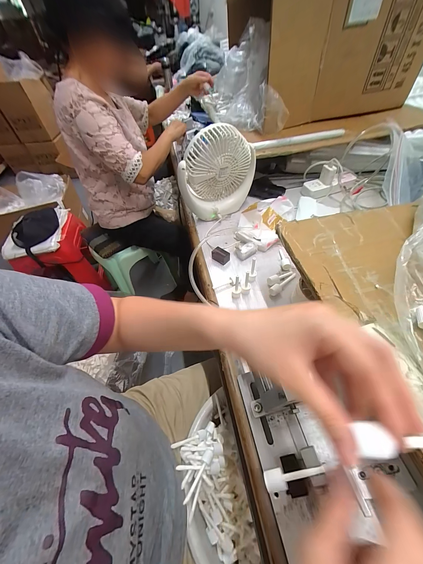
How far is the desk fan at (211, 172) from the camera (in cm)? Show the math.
Edge pixels: (215, 123), (215, 219)
True size ≈ 24.0 cm
Size in the image = 219 − 123 = 96 px
Focal length ≈ 220 px
Depth = focal length × true size ÷ size in the image = 220 × 24.0 ÷ 96 = 55.0 cm
